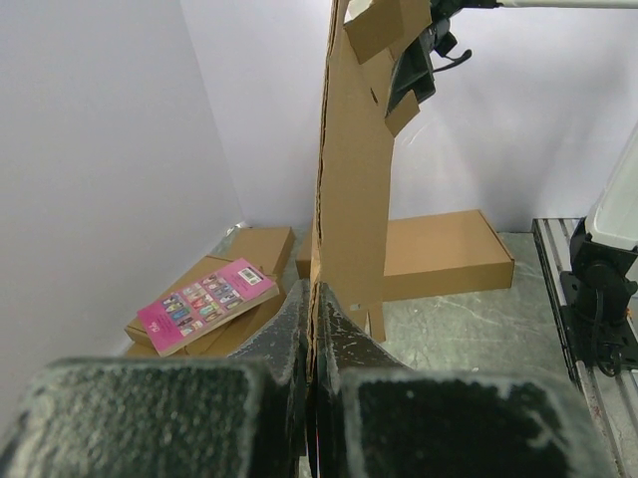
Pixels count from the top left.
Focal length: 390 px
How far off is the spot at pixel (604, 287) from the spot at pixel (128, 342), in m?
Estimated: 0.771 m.

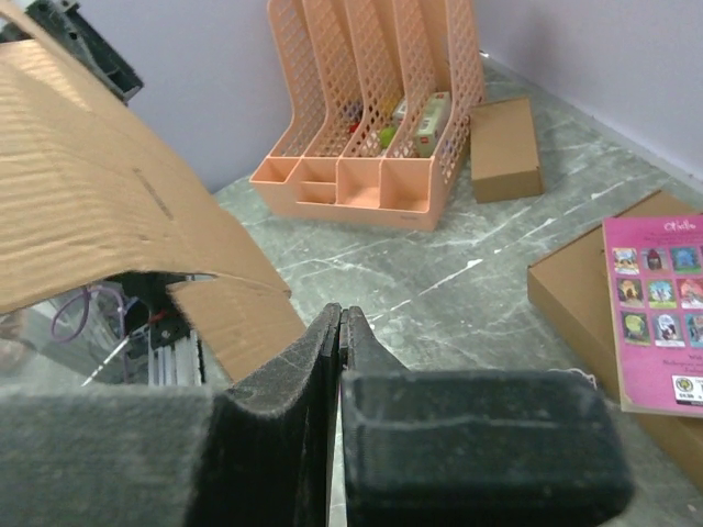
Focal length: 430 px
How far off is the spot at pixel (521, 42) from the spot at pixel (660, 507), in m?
Estimated: 0.738 m.

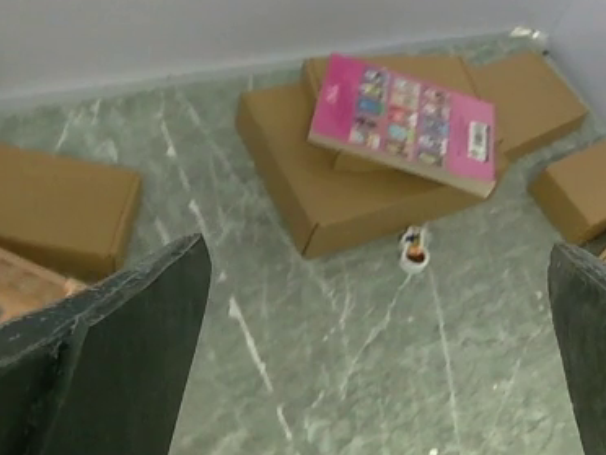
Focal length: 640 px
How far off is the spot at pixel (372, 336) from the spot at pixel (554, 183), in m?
Estimated: 0.300 m.

